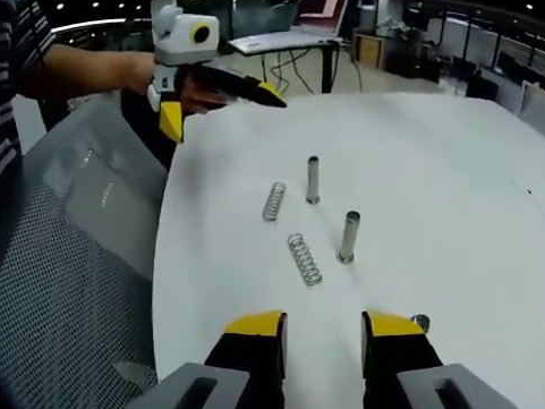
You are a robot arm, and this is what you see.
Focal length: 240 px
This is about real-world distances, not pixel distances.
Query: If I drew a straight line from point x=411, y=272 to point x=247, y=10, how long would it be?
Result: 526.1 centimetres
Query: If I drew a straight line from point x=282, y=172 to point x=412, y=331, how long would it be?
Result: 27.9 centimetres
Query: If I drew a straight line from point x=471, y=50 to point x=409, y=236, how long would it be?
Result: 511.5 centimetres
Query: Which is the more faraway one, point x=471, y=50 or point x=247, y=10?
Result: point x=247, y=10
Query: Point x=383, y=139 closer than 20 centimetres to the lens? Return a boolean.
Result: false
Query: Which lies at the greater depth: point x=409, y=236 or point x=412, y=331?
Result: point x=409, y=236
